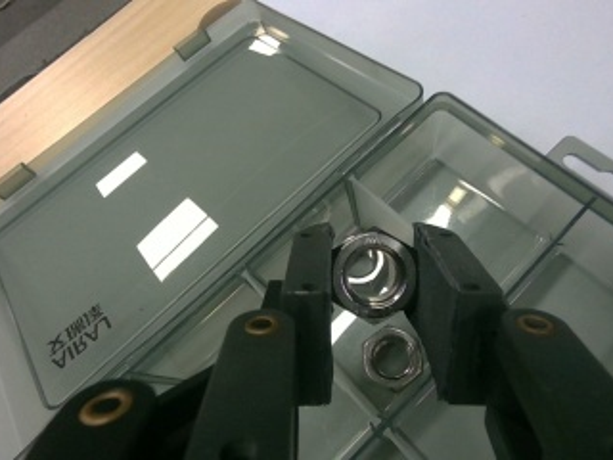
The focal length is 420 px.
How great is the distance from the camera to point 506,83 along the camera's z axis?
0.634 ft

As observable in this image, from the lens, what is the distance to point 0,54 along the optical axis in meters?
1.360

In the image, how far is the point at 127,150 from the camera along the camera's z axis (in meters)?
0.220

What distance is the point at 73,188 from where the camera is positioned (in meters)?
0.217

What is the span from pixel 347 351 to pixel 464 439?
2.01 inches

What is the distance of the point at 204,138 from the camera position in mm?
214

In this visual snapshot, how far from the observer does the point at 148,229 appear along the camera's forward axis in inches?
7.85

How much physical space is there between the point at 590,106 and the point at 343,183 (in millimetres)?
128

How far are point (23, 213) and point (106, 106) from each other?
0.068 meters

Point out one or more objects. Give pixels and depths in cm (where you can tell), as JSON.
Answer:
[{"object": "shiny steel hex nut", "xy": [372, 276], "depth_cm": 9.2}, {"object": "smoky clear plastic compartment box", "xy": [604, 250]}]

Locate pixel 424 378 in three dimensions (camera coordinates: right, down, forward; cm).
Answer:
(4.3, 5.3, 14.7)

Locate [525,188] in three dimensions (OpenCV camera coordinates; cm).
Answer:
(8.0, -1.5, 14.6)

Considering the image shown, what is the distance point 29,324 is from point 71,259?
0.105ft

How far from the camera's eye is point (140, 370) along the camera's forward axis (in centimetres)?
14.0

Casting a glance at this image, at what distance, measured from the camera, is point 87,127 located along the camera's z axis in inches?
8.92

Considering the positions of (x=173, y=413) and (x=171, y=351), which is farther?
(x=171, y=351)

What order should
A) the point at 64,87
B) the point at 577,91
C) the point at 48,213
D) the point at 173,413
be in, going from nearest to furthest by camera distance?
the point at 173,413 → the point at 577,91 → the point at 48,213 → the point at 64,87

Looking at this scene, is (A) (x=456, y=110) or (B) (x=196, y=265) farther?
(B) (x=196, y=265)
